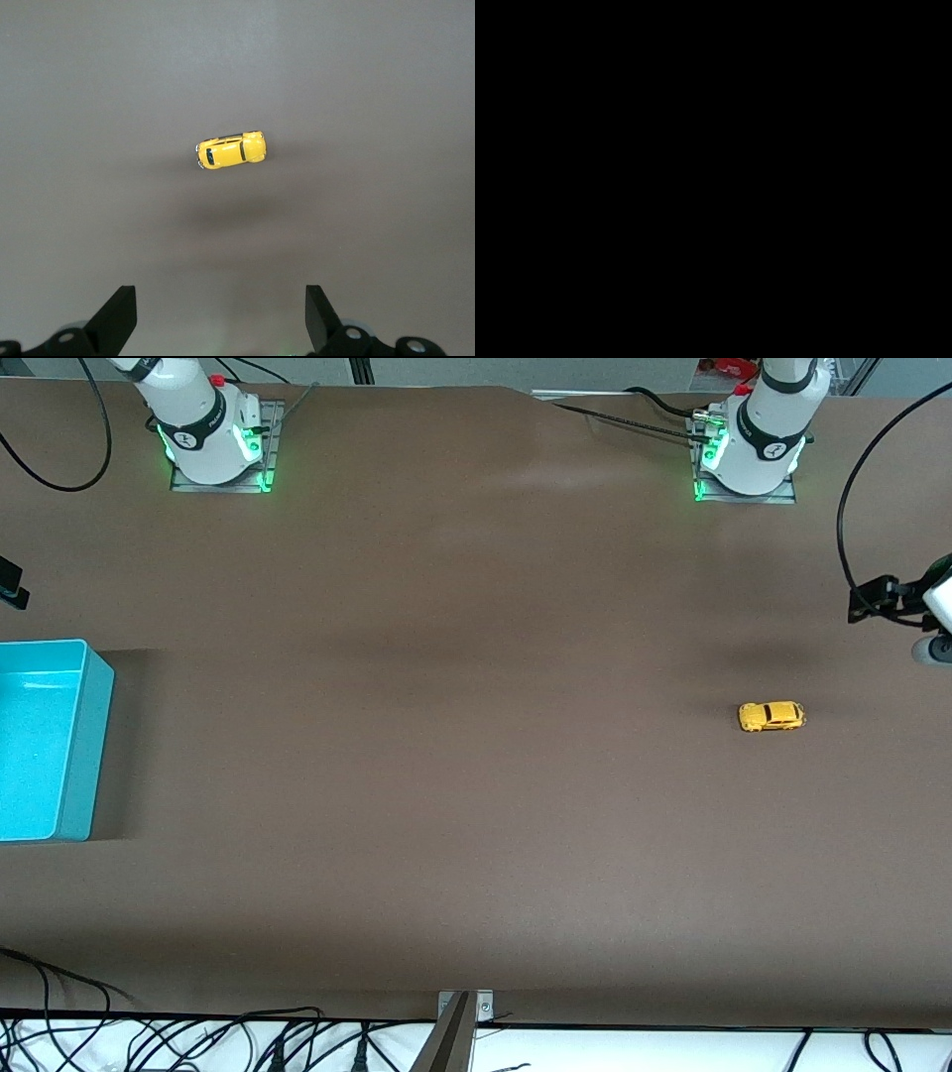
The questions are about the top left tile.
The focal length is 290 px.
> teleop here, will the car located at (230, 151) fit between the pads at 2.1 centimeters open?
No.
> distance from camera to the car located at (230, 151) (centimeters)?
43.0 centimeters.
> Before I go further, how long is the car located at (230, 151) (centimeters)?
10.9 centimeters.
